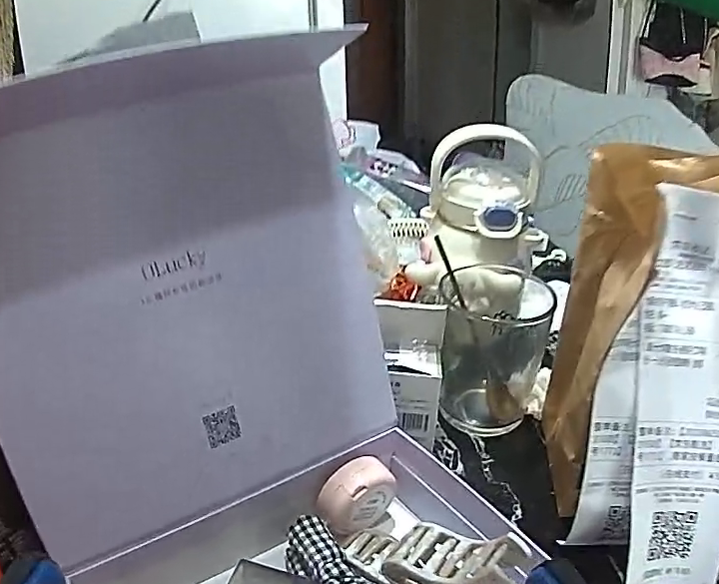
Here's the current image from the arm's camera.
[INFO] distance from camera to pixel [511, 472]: 16.9 inches
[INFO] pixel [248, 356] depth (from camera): 12.7 inches
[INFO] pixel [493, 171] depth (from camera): 20.1 inches
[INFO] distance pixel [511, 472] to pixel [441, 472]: 3.9 inches
